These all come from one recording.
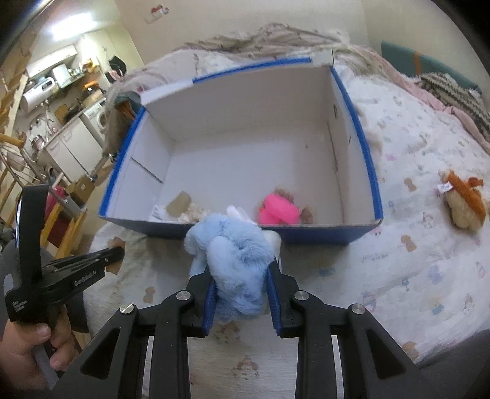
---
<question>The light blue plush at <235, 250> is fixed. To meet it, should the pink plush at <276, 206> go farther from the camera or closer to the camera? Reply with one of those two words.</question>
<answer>closer</answer>
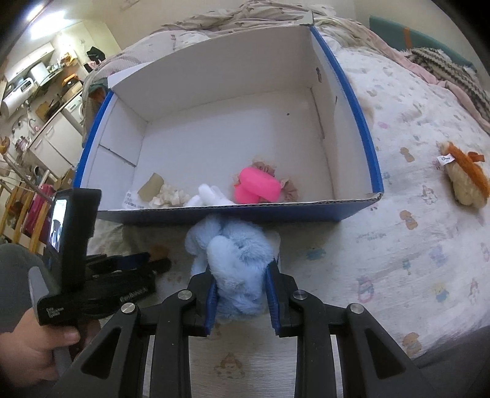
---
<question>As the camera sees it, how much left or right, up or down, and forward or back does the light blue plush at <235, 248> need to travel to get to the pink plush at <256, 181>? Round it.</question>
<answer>2 cm to the right; 5 cm up; 8 cm forward</answer>
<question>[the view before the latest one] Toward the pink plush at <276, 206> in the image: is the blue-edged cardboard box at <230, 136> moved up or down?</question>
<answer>down</answer>
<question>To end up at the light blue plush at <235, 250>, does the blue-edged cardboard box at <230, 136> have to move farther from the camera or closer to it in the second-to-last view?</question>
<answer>closer</answer>
